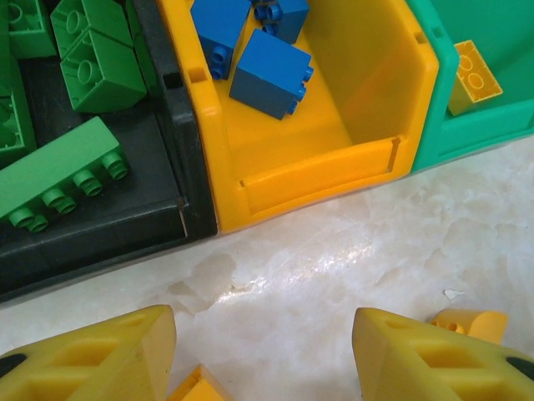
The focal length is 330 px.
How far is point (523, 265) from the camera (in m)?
0.23
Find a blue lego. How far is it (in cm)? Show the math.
Pixel: (273, 70)
Edge pixels: (240, 60), (305, 92)
Apparent size = √((305 − 240)² + (92 − 60)²) = 72 px
Real size ≈ 4.2 cm
Distance = focal length × real size / apparent size = 330 × 4.2 / 72 = 19.2 cm
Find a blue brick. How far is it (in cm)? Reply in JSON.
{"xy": [282, 17], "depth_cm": 20.9}
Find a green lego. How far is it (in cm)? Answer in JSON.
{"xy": [42, 184], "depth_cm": 15.1}
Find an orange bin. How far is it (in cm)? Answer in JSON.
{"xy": [351, 137], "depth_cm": 22.6}
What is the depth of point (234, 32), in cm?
19.2
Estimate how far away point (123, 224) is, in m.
0.14
